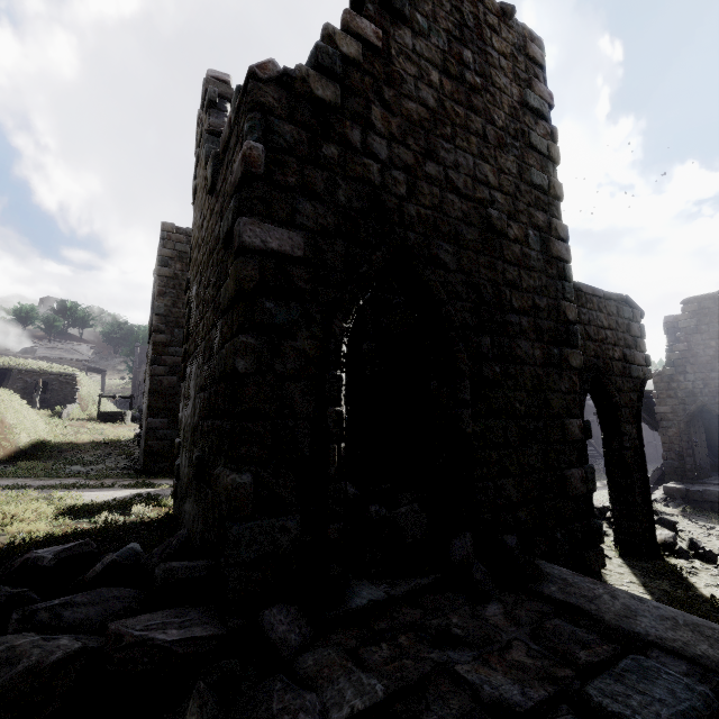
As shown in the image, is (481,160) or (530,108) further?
(530,108)

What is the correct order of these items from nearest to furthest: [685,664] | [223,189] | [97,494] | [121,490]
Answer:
[685,664], [223,189], [97,494], [121,490]

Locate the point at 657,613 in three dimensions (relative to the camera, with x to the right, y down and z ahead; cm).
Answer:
(284, 242, 343)

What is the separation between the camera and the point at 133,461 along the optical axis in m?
18.0

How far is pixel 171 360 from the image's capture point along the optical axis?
14.7 m

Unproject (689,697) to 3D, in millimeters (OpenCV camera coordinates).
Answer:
(2171, 2223, 2367)

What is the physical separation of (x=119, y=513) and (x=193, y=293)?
508 centimetres

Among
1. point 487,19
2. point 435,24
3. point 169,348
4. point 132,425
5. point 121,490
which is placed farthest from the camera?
point 132,425

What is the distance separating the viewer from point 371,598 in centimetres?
367

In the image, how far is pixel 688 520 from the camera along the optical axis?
45.8ft

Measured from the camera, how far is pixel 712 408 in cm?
1839

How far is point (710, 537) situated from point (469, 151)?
1421 centimetres

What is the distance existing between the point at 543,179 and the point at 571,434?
15.4 feet

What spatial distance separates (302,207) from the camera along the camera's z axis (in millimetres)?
4020

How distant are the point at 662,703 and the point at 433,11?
28.2 feet

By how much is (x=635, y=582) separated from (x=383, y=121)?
949 centimetres

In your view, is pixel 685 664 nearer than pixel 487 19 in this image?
Yes

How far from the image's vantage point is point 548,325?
20.3 feet

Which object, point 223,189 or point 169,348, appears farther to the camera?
point 169,348

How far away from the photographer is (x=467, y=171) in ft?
18.6

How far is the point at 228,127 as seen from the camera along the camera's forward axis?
16.1 ft

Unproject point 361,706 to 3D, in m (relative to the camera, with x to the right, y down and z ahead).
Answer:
(0.01, 2.32, 2.40)

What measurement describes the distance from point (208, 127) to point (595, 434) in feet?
155
